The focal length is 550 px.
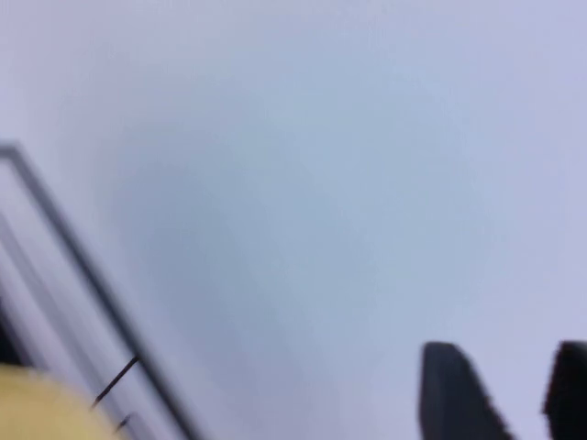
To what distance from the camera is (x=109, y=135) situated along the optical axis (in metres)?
0.511

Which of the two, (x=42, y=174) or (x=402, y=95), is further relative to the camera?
(x=42, y=174)

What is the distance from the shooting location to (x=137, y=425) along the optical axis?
17.25 inches

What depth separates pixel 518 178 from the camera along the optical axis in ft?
1.115

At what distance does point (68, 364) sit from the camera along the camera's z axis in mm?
447

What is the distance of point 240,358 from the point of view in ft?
1.551

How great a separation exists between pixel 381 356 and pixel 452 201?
12.5 cm

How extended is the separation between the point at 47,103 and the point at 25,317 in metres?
0.214

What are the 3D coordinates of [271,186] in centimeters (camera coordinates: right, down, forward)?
(-1.2, -3.2, 43.5)

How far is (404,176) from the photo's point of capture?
378mm

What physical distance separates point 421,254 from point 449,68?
4.84 inches

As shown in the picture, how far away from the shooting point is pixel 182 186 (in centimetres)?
48.1

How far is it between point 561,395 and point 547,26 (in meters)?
0.273

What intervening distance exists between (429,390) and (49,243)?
46.0 centimetres

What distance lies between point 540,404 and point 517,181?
0.141 meters

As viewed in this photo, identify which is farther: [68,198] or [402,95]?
[68,198]

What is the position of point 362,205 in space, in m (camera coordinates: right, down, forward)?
(0.055, -0.015, 0.396)

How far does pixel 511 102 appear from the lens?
33.7 centimetres

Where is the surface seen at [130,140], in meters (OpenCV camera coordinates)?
(-0.140, -0.078, 0.501)

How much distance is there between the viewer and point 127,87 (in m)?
0.496
